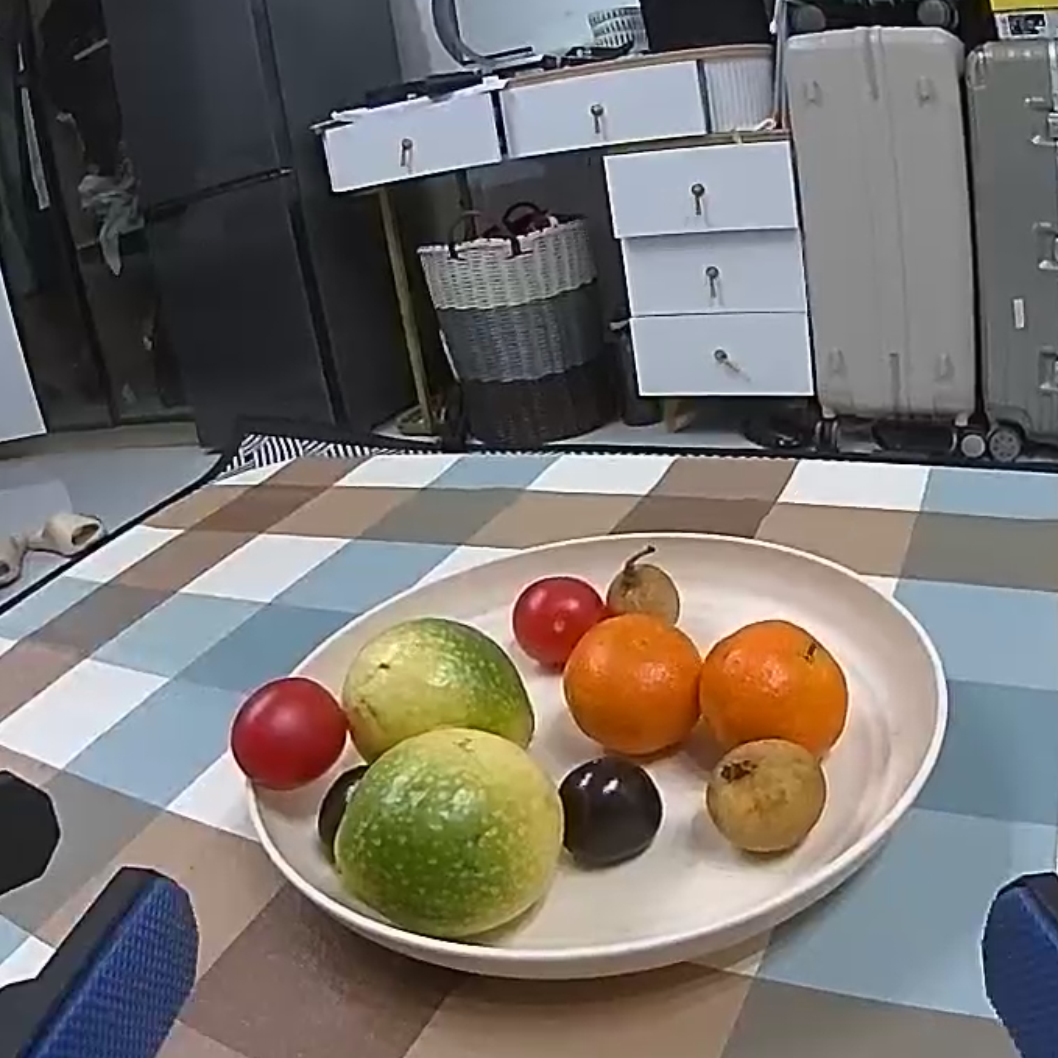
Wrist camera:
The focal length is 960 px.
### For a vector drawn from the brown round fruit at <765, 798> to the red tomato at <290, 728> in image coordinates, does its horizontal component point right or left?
left

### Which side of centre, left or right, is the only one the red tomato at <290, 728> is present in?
left

